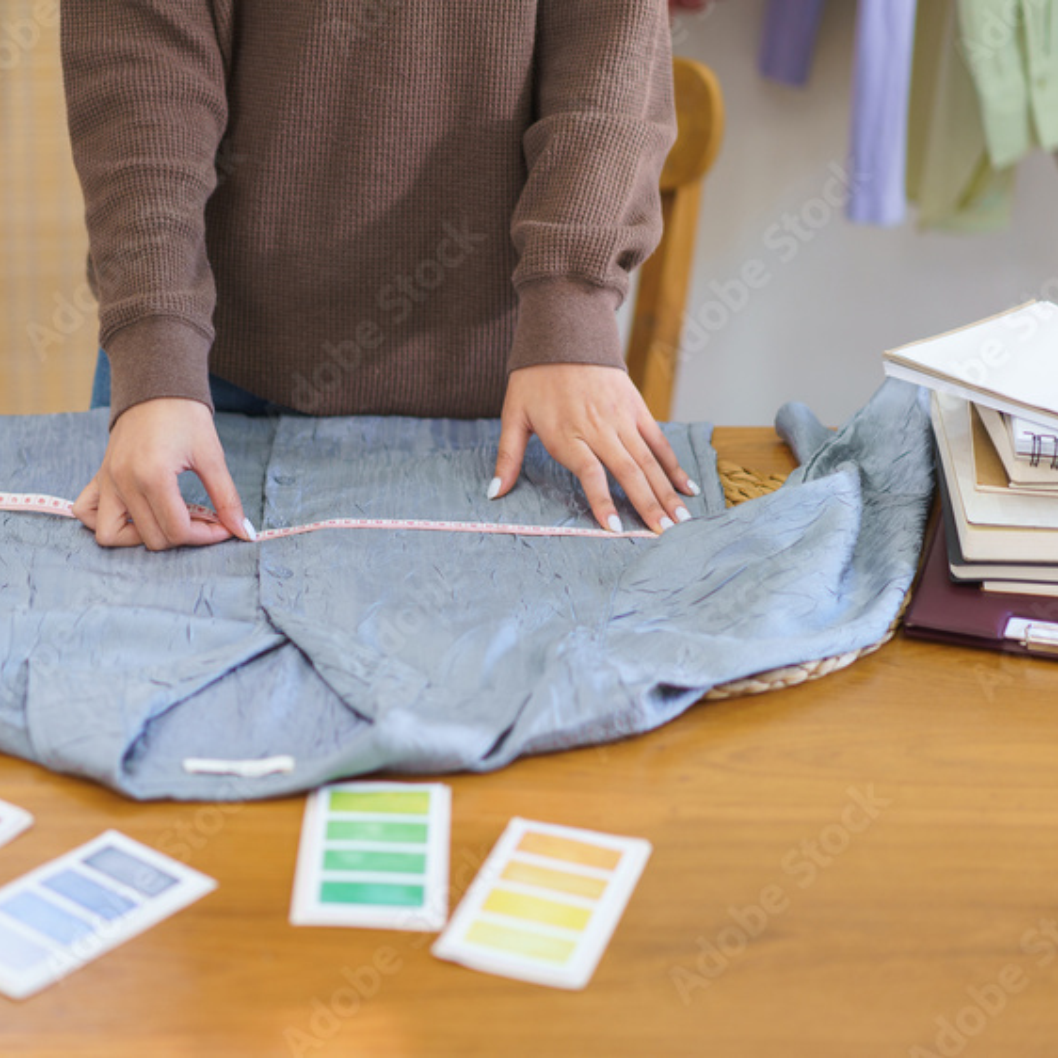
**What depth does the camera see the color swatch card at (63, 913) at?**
104.9 cm

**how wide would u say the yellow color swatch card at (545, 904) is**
8.8 cm

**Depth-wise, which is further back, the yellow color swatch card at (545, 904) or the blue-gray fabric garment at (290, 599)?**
The blue-gray fabric garment

